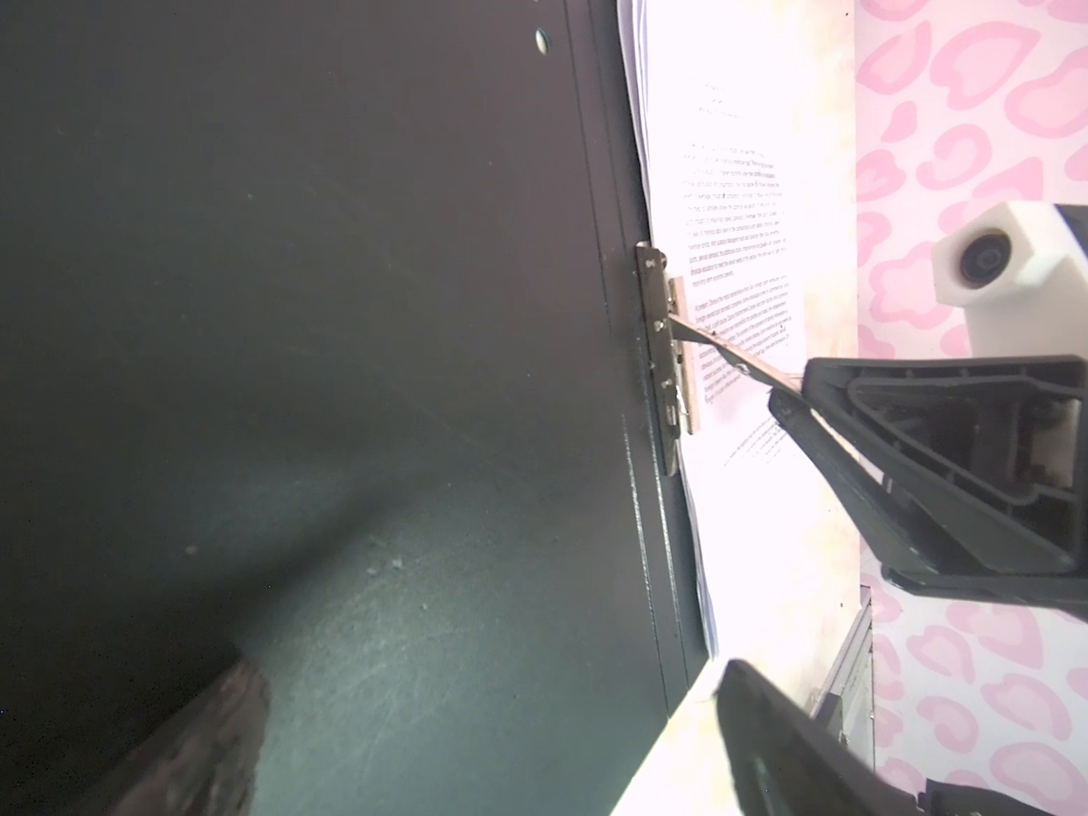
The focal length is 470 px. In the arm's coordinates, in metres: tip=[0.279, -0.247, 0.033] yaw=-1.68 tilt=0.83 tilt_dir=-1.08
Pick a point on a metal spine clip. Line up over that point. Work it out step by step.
Metal spine clip: pixel (666, 349)
Where the gripper would land: (391, 626)
Gap right in the picture ≈ 0.138 m
Gap up in the picture ≈ 0.074 m
Picture right, in the arm's axes = (cos(yaw), sin(yaw)) = (cos(-1.68), sin(-1.68)) = (-0.109, -0.994)
Picture up, in the arm's axes = (-sin(yaw), cos(yaw)) = (0.994, -0.109)
Move = gap right × picture right + gap up × picture up = 0.138 × (-0.109, -0.994) + 0.074 × (0.994, -0.109) = (0.059, -0.145) m
Goal = tip + move = (0.279, -0.247) + (0.059, -0.145) = (0.338, -0.392) m
Length of the move = √(0.059² + (-0.145)²) = 0.157 m
Lined up already (within 0.02 m)? 0.157 ≥ 0.02, so no
